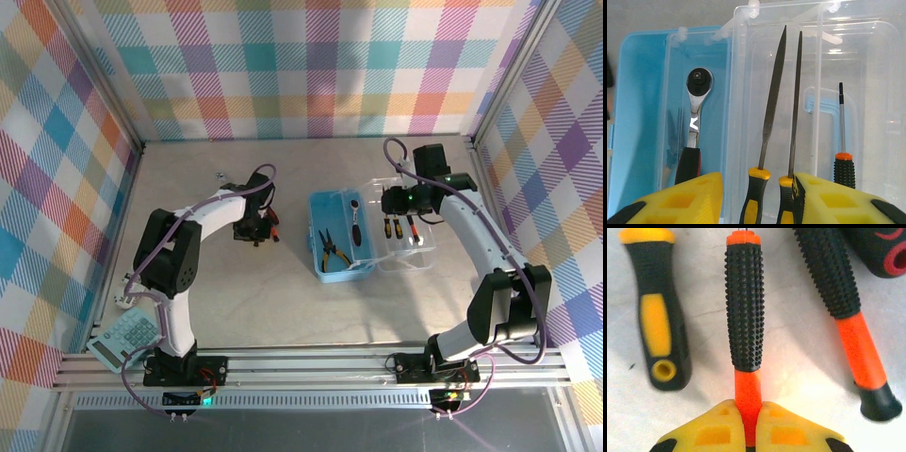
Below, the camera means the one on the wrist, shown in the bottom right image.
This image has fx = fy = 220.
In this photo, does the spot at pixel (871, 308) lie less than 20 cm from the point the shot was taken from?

Yes

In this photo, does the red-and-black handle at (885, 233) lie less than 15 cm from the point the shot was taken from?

Yes

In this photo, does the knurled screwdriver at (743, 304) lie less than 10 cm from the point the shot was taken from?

Yes

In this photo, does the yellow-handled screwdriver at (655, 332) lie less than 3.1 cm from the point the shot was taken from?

No

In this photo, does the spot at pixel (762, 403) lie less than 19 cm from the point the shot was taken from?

Yes

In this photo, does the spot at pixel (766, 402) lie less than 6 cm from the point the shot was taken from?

No

